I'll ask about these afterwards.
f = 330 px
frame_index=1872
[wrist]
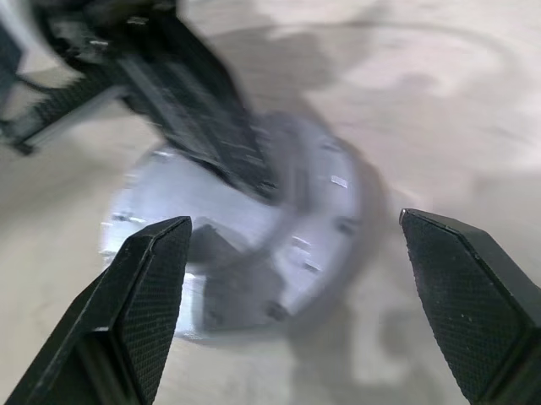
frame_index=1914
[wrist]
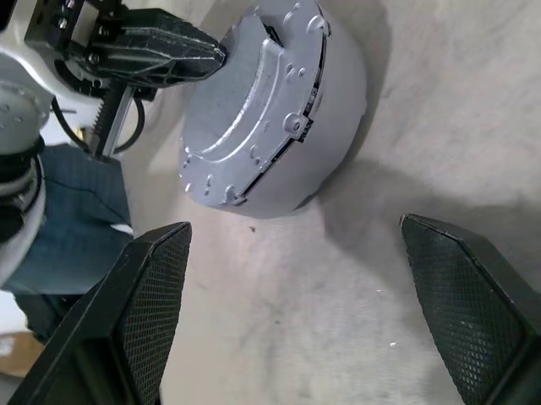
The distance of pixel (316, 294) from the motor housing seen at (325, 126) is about 2.4 inches.
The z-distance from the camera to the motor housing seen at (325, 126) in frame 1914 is 4.3 inches.
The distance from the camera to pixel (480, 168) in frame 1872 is 5.3 inches.
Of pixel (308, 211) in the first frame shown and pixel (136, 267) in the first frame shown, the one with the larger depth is pixel (308, 211) in the first frame shown.
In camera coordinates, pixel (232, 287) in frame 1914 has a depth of 6.3 inches.
